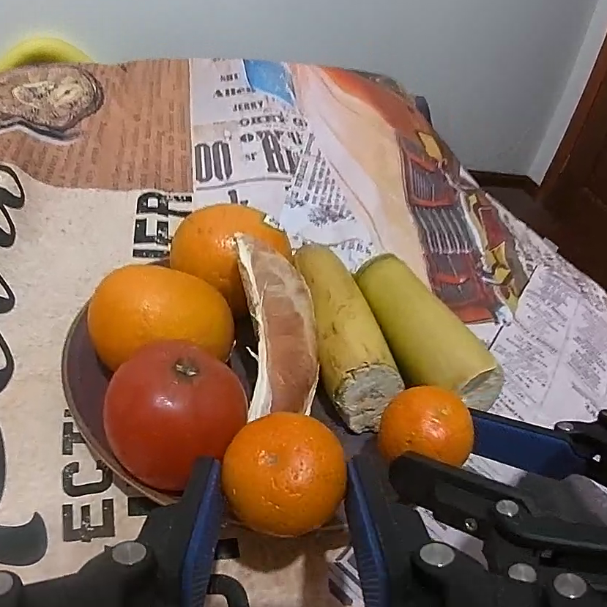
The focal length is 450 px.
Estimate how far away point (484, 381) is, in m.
0.181
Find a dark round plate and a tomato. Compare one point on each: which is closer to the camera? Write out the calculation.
Dark round plate: at (84, 375), depth ≈ 17.5 cm
Tomato: at (173, 406), depth ≈ 13.1 cm
Comparison: 13.1 < 17.5
Answer: tomato
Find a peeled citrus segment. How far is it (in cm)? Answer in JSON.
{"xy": [275, 290], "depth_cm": 19.3}
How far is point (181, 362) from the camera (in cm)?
13.8
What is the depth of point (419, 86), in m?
1.328
